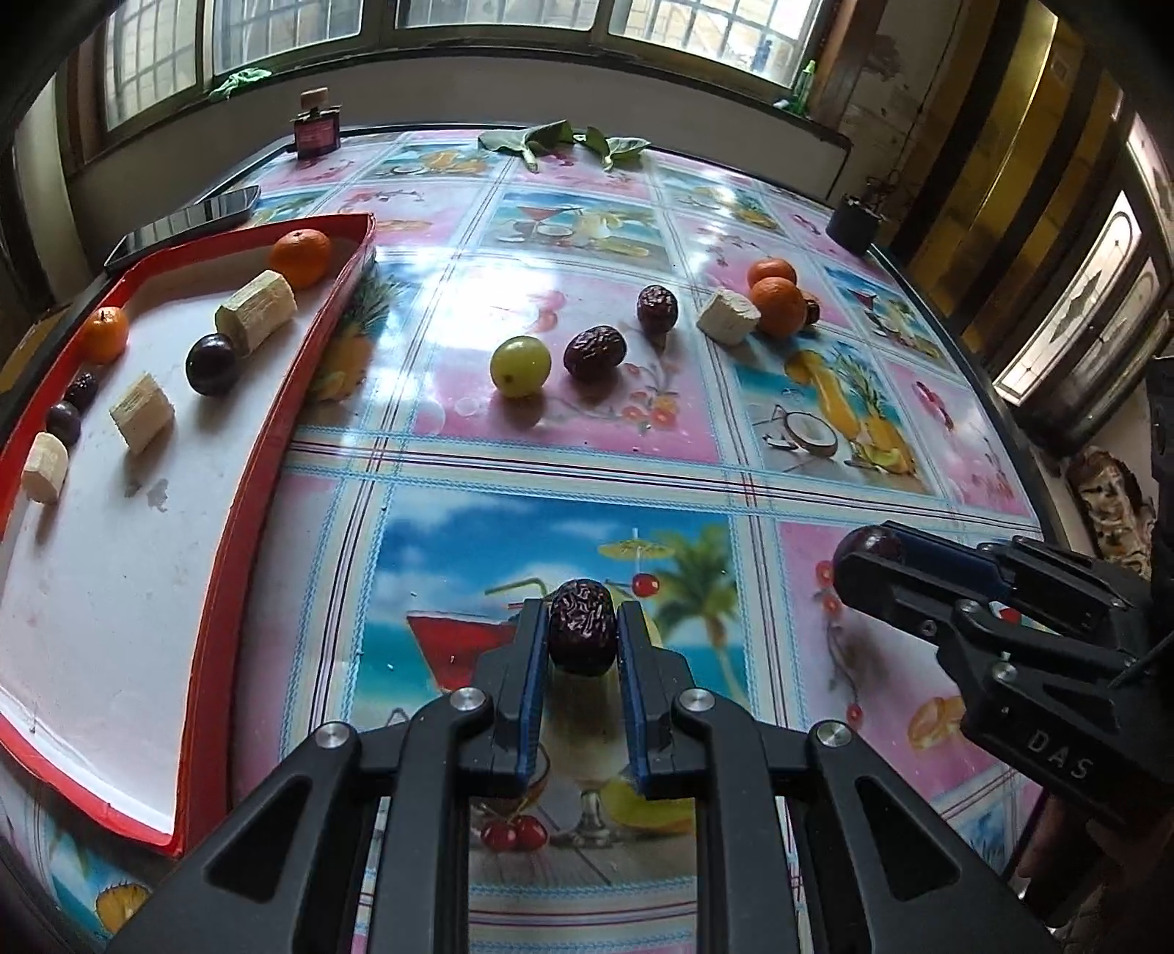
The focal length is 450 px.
Would the pale chunk need a longer hook than the wrinkled red date to pull it in to the camera?
Yes.
Which is horizontally closer to the image's right edge, the green grape near (519, 365) or the pale chunk?
The pale chunk.
Suppose this picture is shown in a mirrored, selfie-style preview. Does the pale chunk appear on the right or left side of the green grape near (519, 365)?
Left.
Would it be accurate to say the wrinkled red date is farther from the camera than the green grape near (519, 365)?
No.
If the gripper ignored the item closer to the image's top edge, which of the wrinkled red date or the pale chunk would it pick?
The wrinkled red date.
